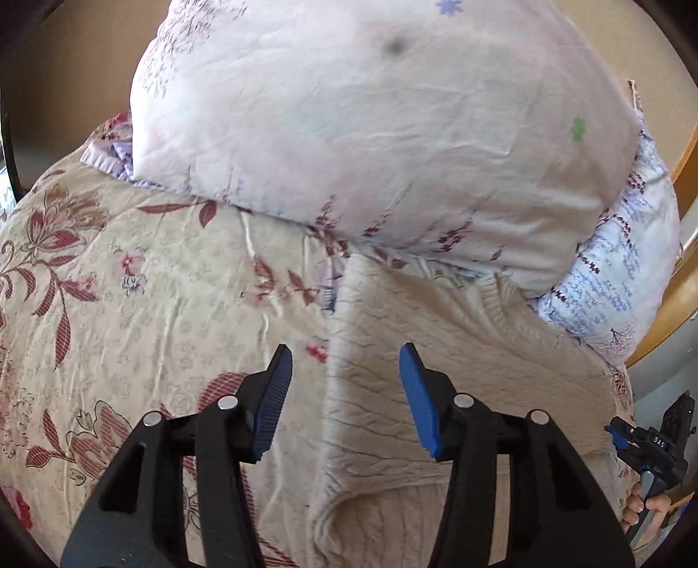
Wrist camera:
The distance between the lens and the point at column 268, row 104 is 0.13 m.
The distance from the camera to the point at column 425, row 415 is 0.08 m.
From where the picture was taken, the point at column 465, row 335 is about 0.21 m away.
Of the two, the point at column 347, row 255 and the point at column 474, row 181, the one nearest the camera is the point at column 474, row 181.
